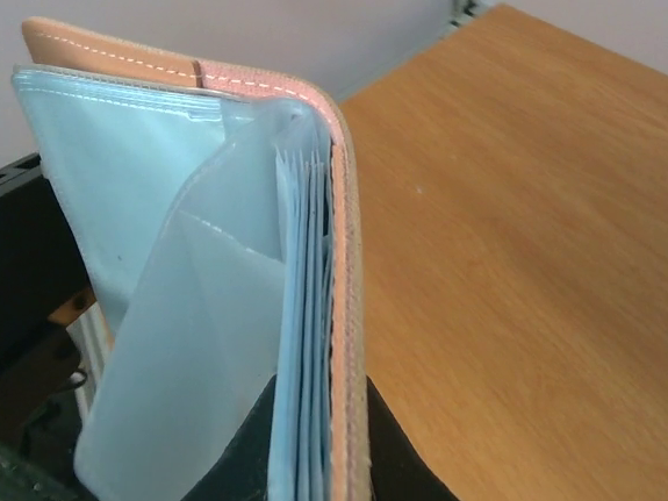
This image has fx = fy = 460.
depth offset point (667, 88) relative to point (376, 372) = 9.1 centimeters.
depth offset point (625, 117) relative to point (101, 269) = 35.6 centimeters.
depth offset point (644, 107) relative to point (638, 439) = 15.8 centimeters.
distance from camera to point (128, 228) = 14.7 centimeters.
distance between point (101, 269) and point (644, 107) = 57.8 centimeters.
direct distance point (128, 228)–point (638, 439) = 38.8 centimeters.
